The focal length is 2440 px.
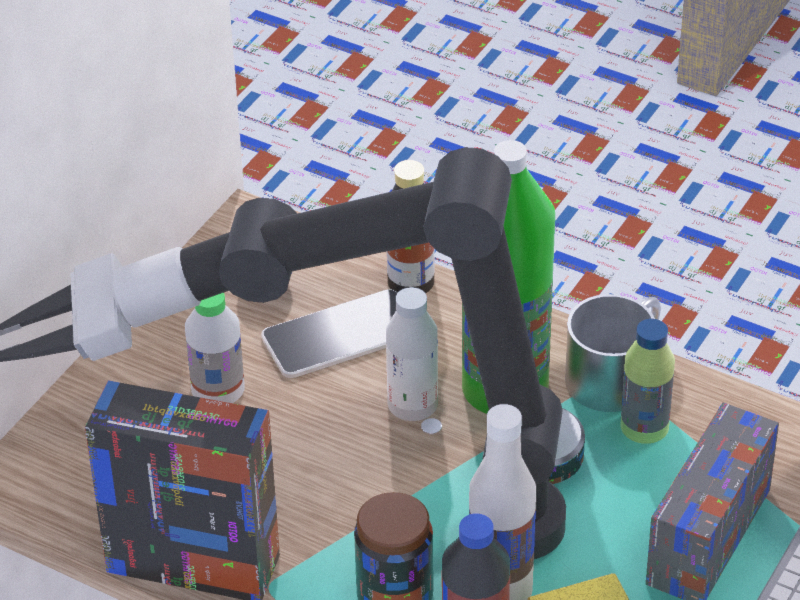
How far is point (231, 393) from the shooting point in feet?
8.042

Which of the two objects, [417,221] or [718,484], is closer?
[417,221]

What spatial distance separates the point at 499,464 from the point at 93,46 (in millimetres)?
573

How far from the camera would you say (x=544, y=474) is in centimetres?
222.3

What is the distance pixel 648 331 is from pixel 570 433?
0.129 meters

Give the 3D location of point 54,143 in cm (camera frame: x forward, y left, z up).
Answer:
(232.6, 32.9, 14.9)

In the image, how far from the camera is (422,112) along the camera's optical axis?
13.962 feet

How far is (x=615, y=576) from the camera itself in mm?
2241

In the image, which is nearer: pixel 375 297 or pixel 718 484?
pixel 718 484

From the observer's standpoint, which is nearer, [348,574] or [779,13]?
[348,574]

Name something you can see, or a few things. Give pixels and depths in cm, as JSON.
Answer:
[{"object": "box", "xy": [711, 503], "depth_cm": 222.6}, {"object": "bottle", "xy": [648, 384], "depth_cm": 235.4}]

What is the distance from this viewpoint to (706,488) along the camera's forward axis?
223.9 centimetres

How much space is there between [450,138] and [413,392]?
1.832 meters

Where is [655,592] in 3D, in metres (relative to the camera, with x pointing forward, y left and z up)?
(2.275, -0.238, -0.272)

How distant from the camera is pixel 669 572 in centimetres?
225.2

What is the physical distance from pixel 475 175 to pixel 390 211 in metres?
0.091

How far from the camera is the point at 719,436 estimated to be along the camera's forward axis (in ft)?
7.499

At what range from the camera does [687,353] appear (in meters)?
3.817
